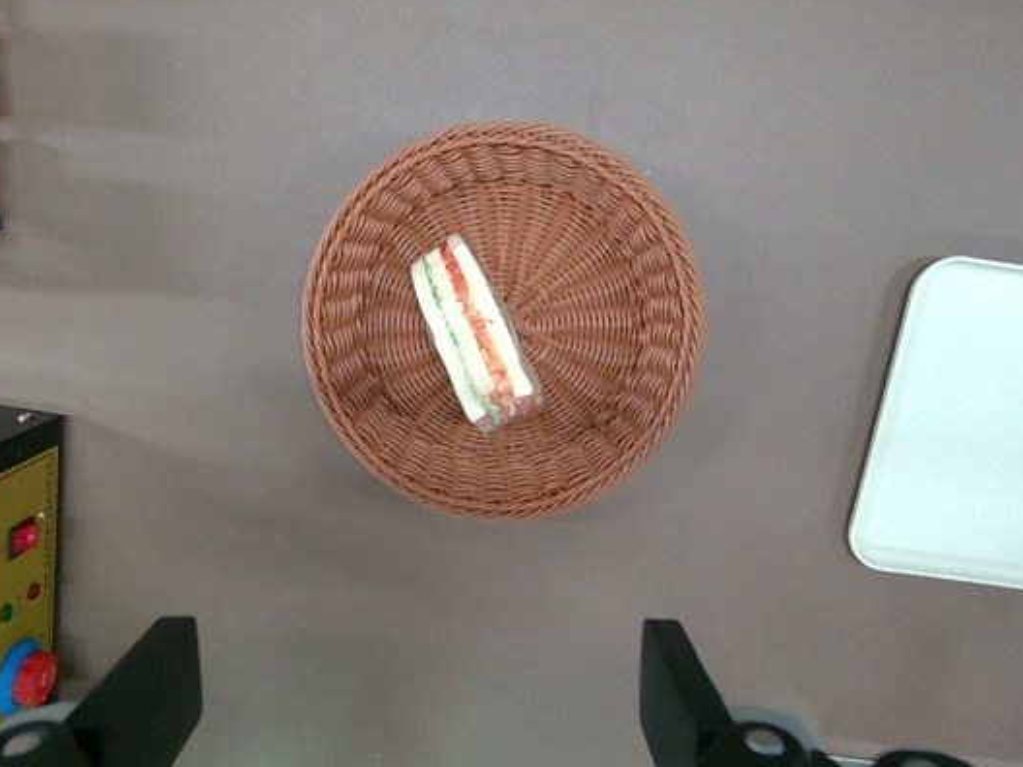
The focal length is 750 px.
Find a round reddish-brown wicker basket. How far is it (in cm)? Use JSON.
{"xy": [613, 303], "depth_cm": 58.7}
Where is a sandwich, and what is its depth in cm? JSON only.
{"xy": [477, 332], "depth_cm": 51.1}
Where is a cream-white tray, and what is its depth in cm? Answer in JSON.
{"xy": [991, 427], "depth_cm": 61.3}
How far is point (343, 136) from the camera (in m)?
0.579
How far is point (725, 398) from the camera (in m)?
0.617
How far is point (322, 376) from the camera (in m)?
0.562
